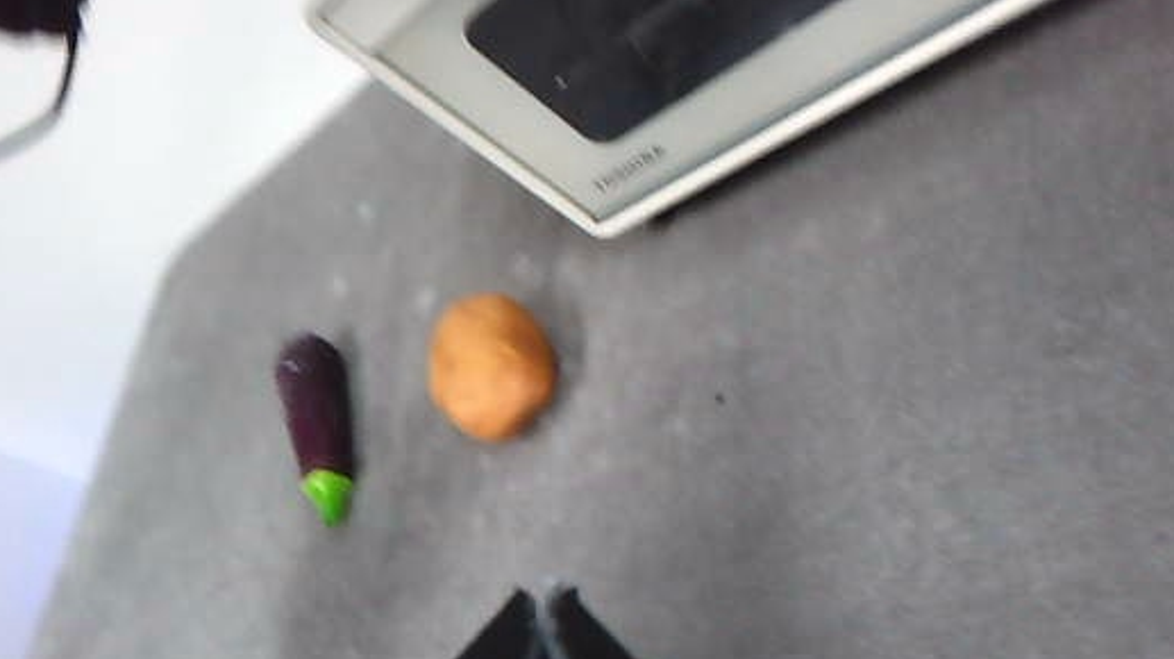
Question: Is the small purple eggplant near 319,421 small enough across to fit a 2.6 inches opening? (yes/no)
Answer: yes

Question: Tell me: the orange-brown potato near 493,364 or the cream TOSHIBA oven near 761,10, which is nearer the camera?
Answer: It looks like the cream TOSHIBA oven is nearer.

